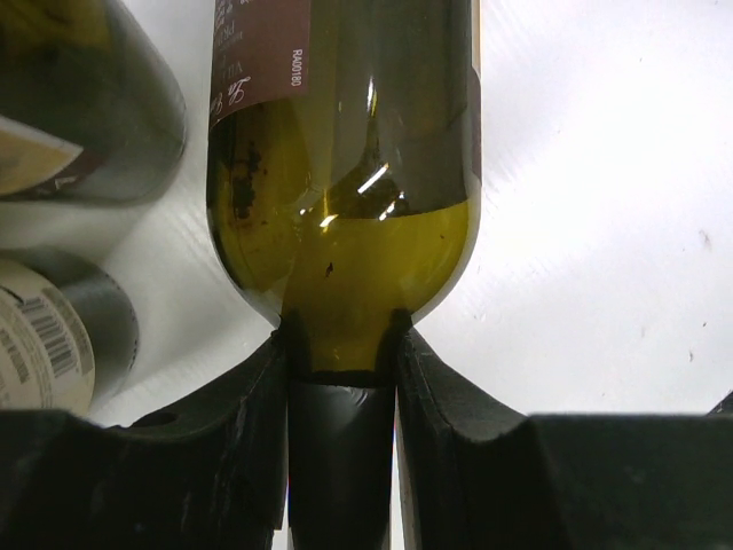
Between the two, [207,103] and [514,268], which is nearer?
[207,103]

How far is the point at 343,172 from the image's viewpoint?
3.79 inches

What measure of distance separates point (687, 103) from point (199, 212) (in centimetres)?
25.4

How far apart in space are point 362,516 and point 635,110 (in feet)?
0.769

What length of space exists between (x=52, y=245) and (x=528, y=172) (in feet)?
0.729

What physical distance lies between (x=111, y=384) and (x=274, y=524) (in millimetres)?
107

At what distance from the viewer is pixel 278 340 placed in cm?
12.5

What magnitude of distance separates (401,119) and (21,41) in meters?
0.072

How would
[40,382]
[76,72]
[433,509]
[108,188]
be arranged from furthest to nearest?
[108,188], [40,382], [76,72], [433,509]

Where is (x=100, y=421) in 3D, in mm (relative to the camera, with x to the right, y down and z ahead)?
(-123, 64, 202)

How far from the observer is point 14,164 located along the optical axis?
94 millimetres

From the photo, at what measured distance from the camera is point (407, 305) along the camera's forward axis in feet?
0.367

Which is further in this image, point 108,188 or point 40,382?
point 108,188

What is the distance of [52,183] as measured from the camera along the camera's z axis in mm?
114

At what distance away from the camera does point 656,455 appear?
0.033 metres

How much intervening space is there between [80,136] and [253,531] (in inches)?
3.93

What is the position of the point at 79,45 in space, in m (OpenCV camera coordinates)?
(-0.063, -0.051, 0.096)

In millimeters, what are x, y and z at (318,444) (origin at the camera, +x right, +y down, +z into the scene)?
(-13, 41, 111)

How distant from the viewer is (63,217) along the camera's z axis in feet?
0.626

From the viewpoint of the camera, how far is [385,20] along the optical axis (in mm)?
95

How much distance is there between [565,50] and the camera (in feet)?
0.722

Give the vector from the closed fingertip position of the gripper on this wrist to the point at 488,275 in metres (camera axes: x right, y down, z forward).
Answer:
(0.066, -0.021, 0.077)

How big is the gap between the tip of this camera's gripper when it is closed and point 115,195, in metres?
0.096

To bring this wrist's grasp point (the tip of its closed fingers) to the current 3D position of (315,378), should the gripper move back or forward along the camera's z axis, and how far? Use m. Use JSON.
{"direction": "back", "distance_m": 0.035}

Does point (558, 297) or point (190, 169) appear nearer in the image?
point (190, 169)

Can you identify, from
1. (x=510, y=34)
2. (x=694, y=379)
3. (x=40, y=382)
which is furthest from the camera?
(x=694, y=379)

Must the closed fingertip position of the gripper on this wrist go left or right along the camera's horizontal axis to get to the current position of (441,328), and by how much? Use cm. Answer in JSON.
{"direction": "right", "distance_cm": 4.2}
